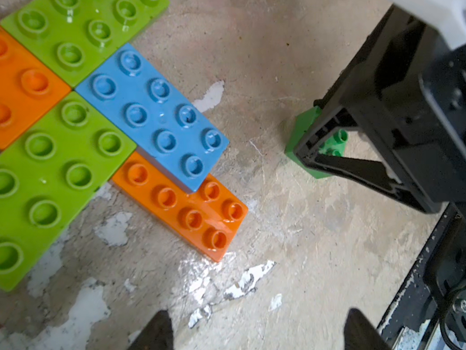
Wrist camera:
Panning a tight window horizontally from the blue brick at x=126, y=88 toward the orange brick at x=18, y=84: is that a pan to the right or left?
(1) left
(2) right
1
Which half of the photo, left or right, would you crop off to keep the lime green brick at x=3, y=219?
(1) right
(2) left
1
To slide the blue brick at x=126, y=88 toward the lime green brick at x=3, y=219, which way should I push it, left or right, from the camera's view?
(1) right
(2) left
2
